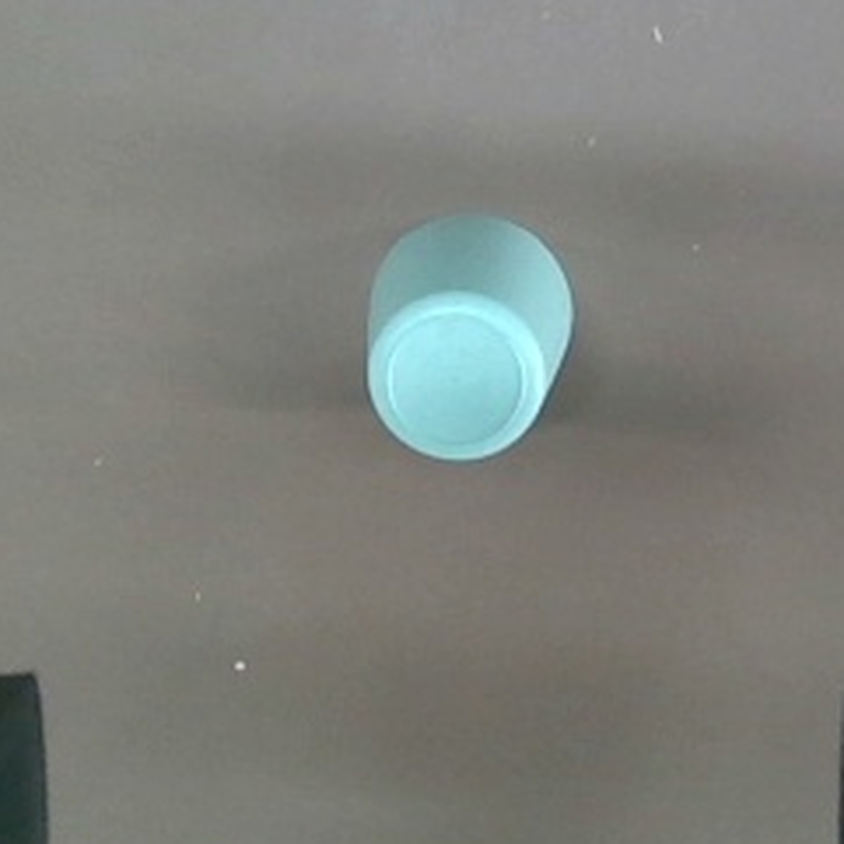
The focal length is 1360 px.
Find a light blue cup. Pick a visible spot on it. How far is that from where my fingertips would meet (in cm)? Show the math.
Where the fingertips would meet: at (458, 716), depth: about 16.4 cm
Light blue cup: at (474, 295), depth: about 42.9 cm
Forward = object depth - fingertip depth = 42.9 - 16.4 = 26.5 cm
Right of the fingertips: about -1.2 cm
Down from the fingertips: about -3.7 cm
Straight-line distance = sqrt(forward^2 + right^2 + down^2) = sqrt(26.5^2 + (-1.2)^2 + (-3.7)^2) = 26.8 cm
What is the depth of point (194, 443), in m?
0.52
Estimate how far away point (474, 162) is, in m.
0.50
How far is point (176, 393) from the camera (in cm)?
51.9
